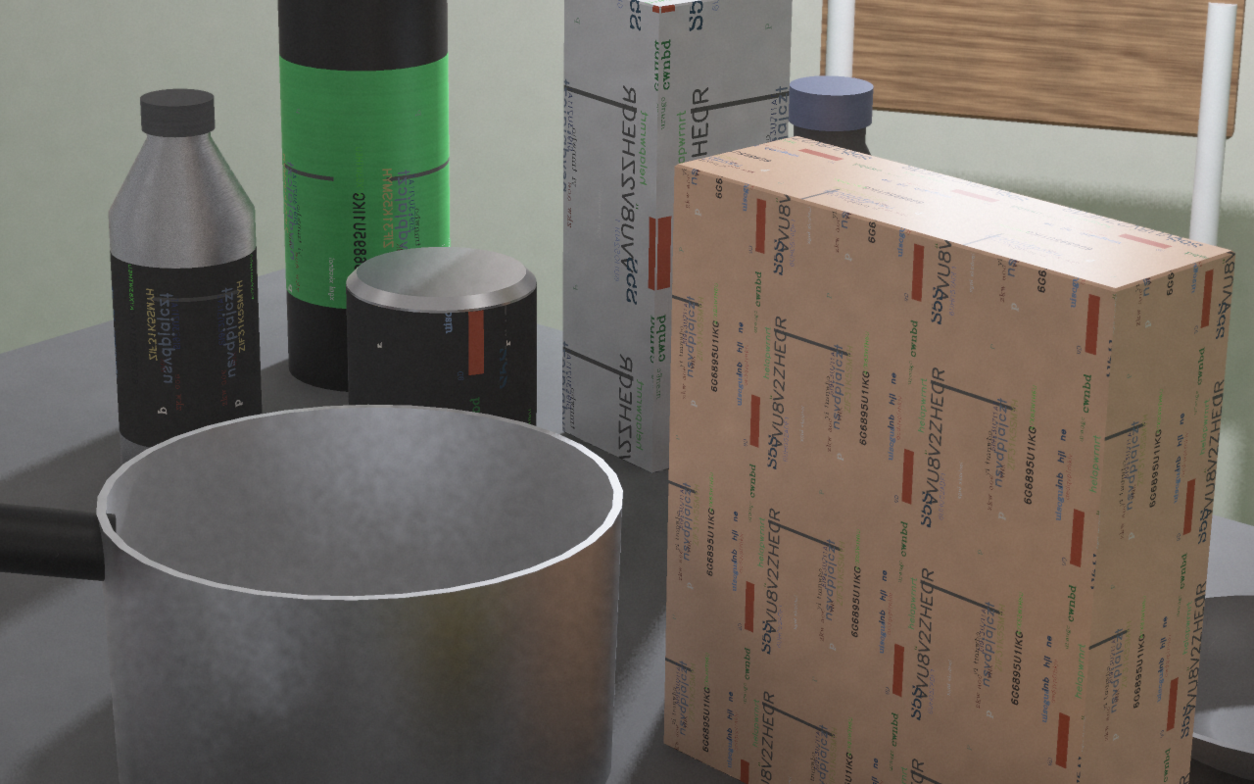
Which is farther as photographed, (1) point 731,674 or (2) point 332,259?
(2) point 332,259

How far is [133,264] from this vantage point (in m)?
1.149

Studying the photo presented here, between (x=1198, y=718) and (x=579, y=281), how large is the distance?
35.9 cm

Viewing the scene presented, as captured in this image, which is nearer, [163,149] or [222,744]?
[222,744]

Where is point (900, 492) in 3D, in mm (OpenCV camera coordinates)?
(82, 30, 846)

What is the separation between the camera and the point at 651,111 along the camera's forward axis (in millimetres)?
1143

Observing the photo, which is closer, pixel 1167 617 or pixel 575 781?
pixel 1167 617

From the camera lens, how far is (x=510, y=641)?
2.813 feet

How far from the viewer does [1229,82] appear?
2.764 m

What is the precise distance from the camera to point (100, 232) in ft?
12.453

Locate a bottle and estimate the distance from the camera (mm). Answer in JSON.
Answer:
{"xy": [182, 280], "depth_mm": 1147}

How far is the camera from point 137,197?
3.759ft

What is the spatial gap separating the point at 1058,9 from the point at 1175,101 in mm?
147

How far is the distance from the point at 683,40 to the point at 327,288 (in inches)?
8.98

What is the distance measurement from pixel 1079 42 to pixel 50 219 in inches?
62.97

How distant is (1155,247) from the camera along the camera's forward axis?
31.76 inches

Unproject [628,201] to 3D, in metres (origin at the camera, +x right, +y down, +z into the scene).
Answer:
(0.001, -0.079, 1.168)

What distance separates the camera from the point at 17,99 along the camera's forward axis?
3.767 metres
